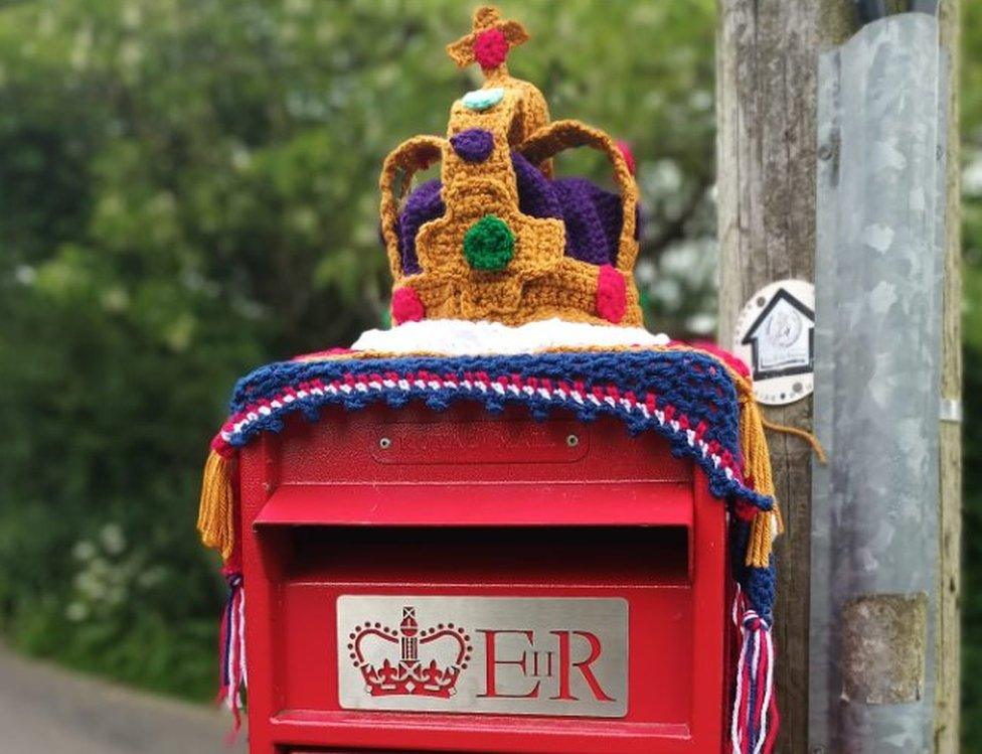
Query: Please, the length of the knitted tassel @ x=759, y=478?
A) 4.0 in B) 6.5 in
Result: A) 4.0 in
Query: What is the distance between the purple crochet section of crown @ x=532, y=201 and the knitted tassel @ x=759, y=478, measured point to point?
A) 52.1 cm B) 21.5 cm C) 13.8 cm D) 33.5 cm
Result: B) 21.5 cm
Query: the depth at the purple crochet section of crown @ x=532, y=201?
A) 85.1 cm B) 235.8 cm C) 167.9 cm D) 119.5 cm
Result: A) 85.1 cm
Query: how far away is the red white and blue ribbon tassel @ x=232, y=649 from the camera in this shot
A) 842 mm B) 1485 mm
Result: A) 842 mm
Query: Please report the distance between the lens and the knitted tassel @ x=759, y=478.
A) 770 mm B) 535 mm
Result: A) 770 mm
